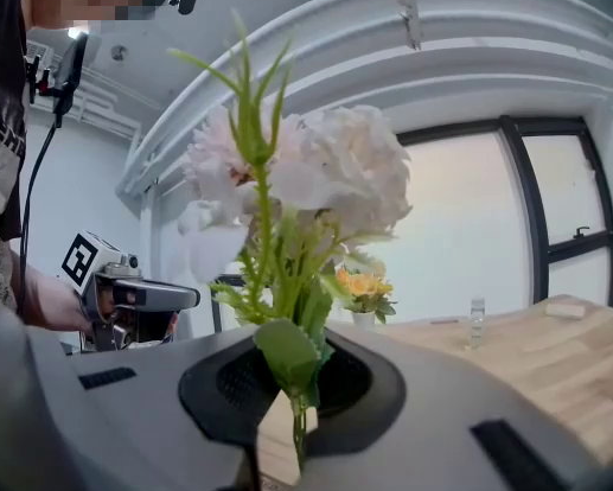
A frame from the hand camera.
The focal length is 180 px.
1. how much further is the spot at pixel (407, 138) than the spot at pixel (369, 193) from the cam
Use centimetres. Round it. Leave out the unit.
88
2. how much further is the spot at pixel (266, 96) than the spot at pixel (425, 327) from the cam
Use centimetres. Round it. Leave out the unit.
19
3. Please report the distance between the lens and the spot at pixel (441, 215). Use centimetres. Round it. Leave out the unit.
93
4. Camera-to-spot at pixel (442, 244) range (centimetres)? Round it. Leave out the unit.
93
